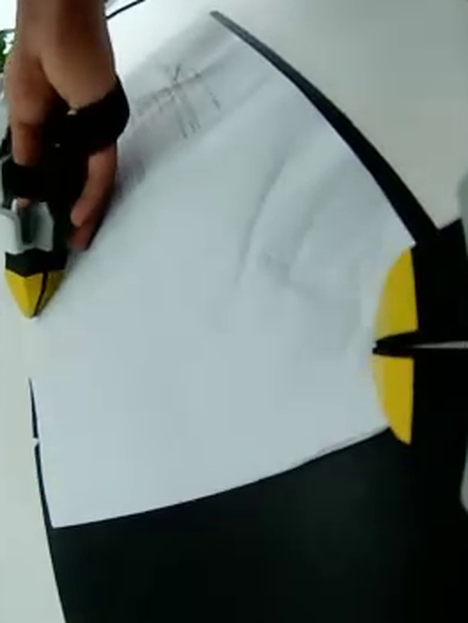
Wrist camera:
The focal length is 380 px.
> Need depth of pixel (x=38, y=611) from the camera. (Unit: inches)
around 9.0 inches
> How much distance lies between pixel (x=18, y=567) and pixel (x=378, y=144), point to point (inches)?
around 17.5 inches
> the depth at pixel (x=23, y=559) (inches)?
around 10.2 inches
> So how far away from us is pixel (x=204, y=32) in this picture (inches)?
around 10.0 inches
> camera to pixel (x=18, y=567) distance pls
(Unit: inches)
around 10.3 inches
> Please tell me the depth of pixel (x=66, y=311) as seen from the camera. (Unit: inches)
around 10.7 inches
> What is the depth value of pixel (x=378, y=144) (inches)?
around 5.8 inches
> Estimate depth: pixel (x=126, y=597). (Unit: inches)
around 6.6 inches
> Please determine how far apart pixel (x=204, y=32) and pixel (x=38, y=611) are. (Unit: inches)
around 21.3 inches
